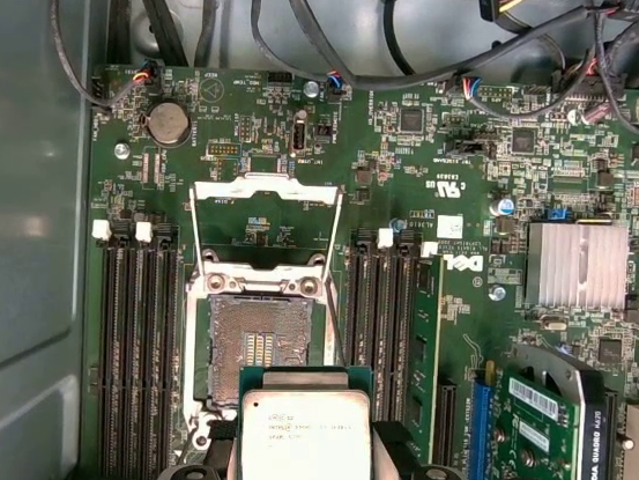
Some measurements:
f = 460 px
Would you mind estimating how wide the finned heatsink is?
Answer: 4.6 cm
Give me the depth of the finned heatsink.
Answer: 22.1 cm
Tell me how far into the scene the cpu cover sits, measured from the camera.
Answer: 22.6 cm
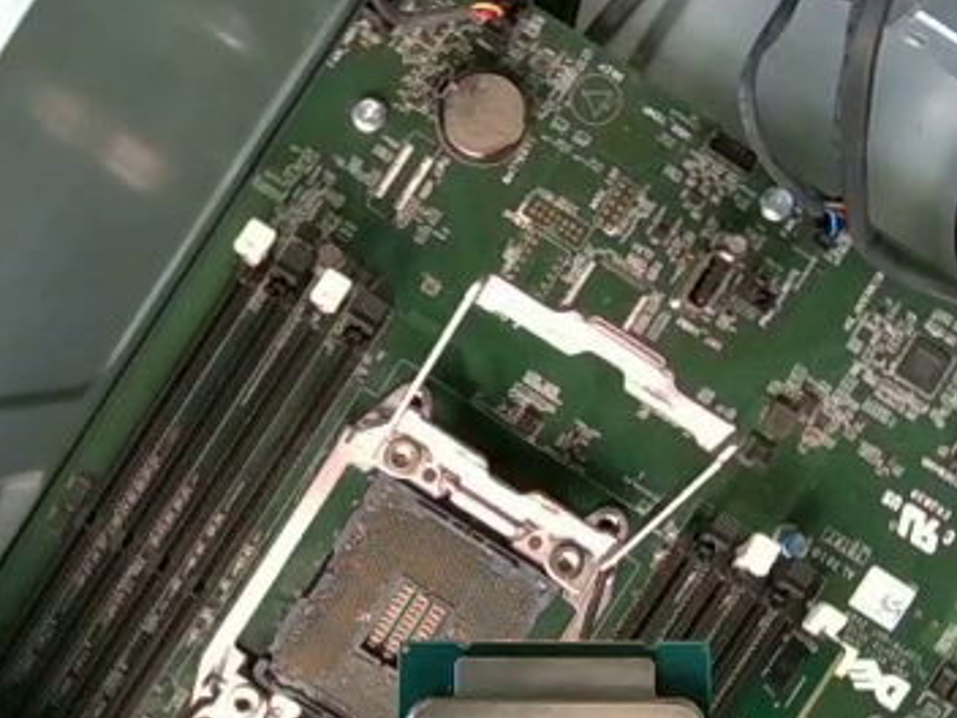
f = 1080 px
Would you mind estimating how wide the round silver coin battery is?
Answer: 2.1 cm
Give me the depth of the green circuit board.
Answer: 26.1 cm
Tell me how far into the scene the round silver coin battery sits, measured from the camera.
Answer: 25.6 cm
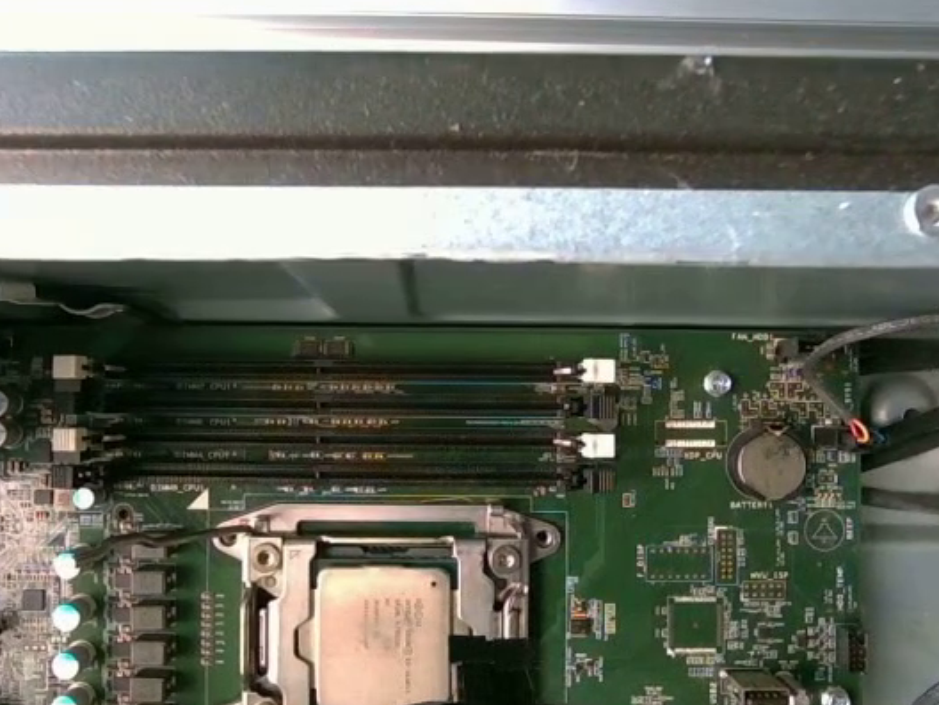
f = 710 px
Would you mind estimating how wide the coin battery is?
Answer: 2.3 cm
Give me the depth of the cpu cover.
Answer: 20.8 cm
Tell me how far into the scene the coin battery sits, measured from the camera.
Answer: 20.4 cm
